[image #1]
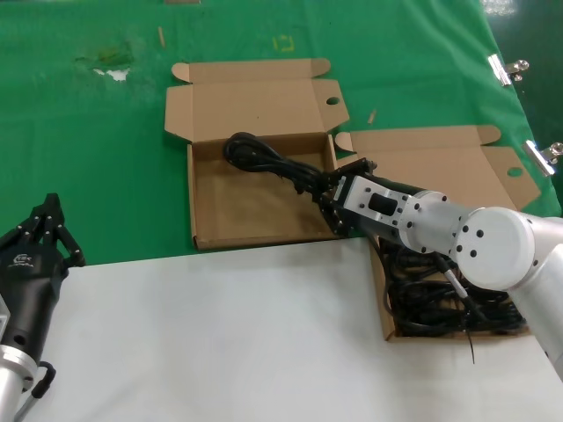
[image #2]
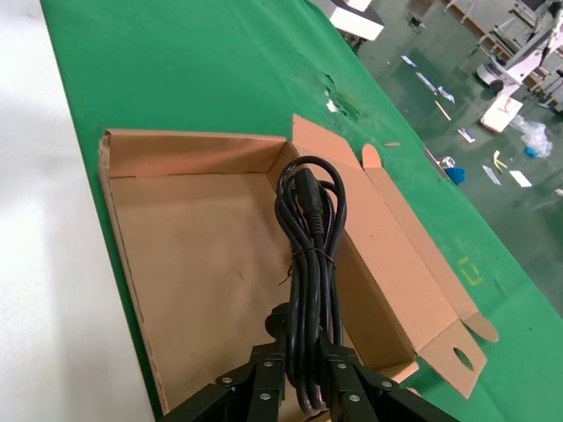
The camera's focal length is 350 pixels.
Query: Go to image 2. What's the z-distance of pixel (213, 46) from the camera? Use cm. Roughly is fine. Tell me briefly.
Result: Pixel (213, 46) has a depth from the camera of 49 centimeters.
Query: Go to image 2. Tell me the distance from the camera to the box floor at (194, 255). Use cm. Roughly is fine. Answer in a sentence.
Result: The range from the camera to the box floor at (194, 255) is 28 centimeters.
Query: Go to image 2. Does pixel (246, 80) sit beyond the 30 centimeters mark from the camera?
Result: Yes.
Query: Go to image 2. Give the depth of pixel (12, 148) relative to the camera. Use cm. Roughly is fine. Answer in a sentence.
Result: From where the picture was taken, pixel (12, 148) is about 26 centimeters away.
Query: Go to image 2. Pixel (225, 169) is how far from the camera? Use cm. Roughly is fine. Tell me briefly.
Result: The depth of pixel (225, 169) is 35 centimeters.
